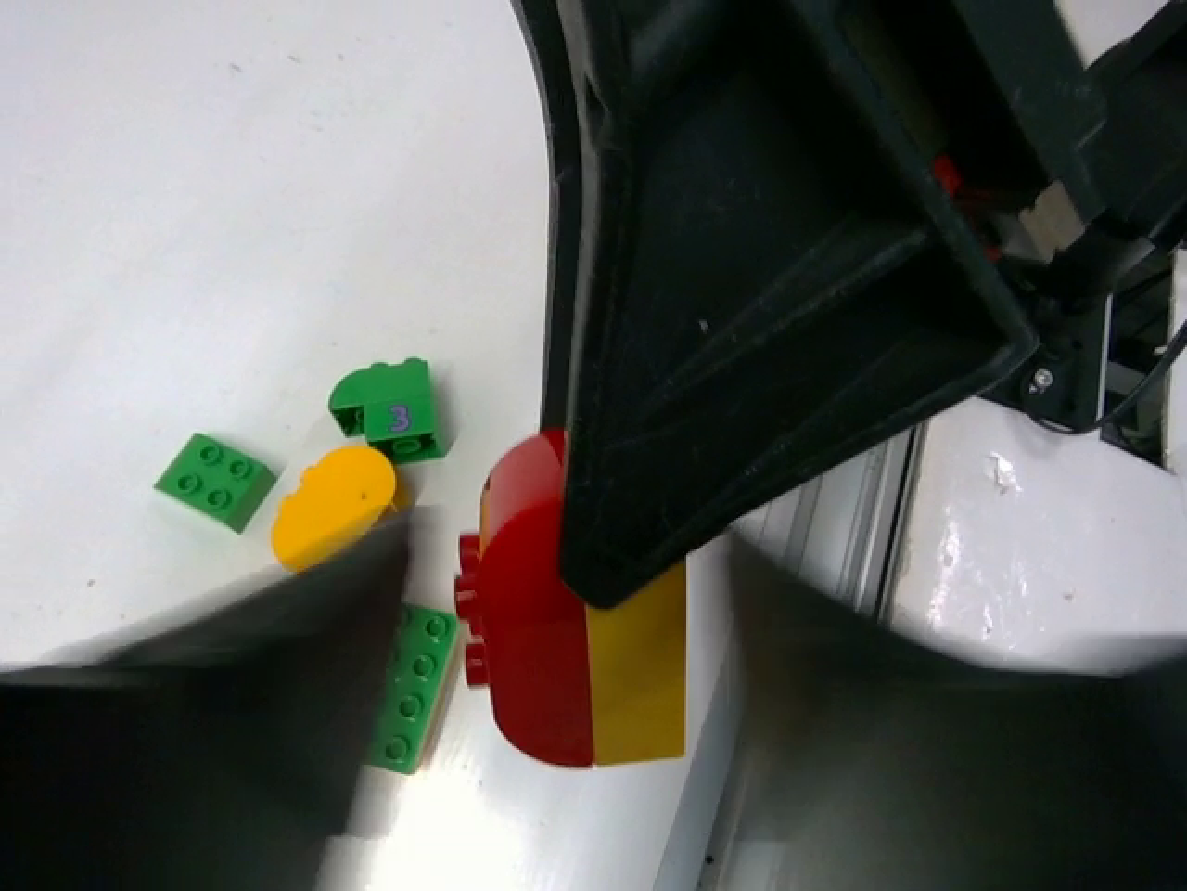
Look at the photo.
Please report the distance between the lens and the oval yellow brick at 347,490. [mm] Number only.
316
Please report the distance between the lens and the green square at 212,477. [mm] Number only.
329
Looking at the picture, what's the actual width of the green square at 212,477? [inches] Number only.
1.7
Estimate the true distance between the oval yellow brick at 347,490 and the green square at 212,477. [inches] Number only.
2.7
